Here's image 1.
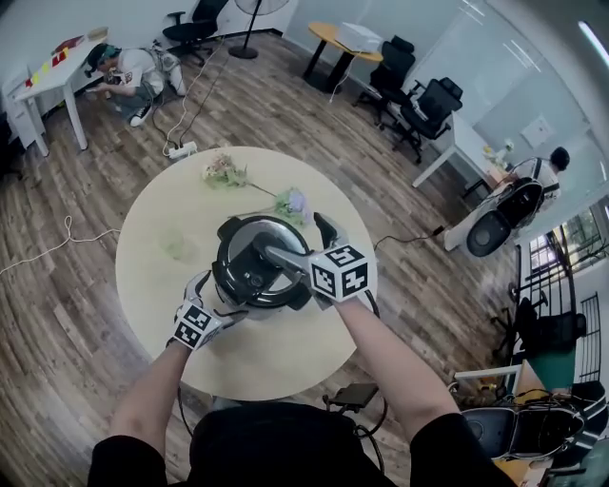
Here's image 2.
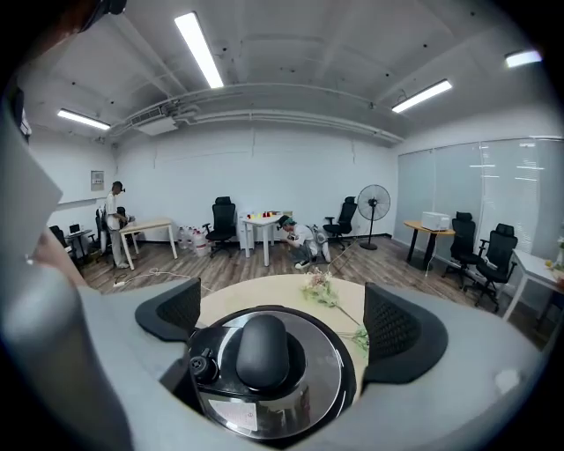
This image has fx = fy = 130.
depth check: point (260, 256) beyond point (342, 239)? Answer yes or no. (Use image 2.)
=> No.
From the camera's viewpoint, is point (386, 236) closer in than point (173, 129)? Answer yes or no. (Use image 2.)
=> No.
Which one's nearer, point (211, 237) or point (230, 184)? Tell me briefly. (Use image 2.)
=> Closer: point (211, 237)
